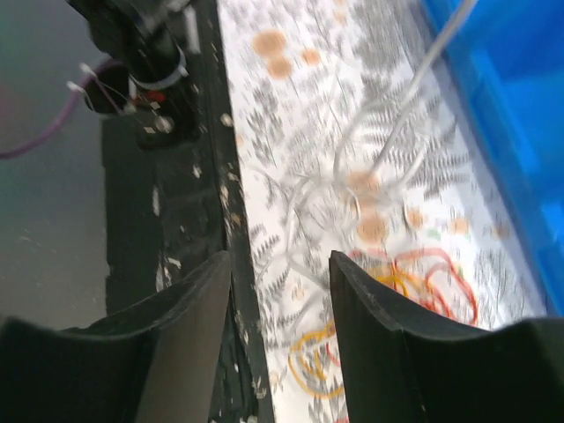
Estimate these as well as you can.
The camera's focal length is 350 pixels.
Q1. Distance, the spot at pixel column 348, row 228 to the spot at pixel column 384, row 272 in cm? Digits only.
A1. 5.1

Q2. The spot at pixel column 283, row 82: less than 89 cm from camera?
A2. yes

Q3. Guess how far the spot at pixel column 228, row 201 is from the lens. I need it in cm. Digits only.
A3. 36.2

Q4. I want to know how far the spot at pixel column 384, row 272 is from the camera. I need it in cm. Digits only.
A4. 30.9

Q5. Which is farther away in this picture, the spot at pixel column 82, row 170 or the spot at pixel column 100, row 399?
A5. spot at pixel column 82, row 170

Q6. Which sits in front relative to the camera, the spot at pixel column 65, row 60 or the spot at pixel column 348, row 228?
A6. spot at pixel column 348, row 228

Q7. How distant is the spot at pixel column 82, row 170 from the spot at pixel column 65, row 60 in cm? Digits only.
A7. 17.1

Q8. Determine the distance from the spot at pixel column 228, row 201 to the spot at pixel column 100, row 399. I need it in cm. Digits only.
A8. 31.5

